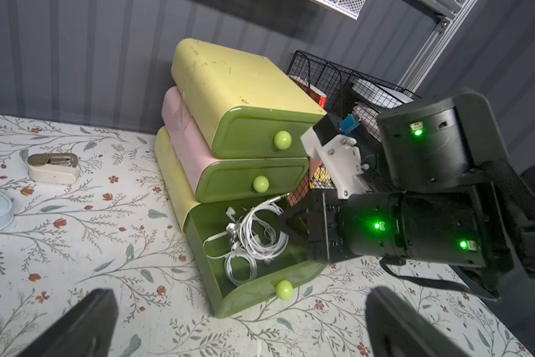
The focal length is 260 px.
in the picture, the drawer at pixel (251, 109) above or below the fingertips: Above
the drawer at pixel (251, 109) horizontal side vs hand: Right
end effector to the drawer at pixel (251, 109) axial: 23 cm
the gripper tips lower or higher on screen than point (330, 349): Higher
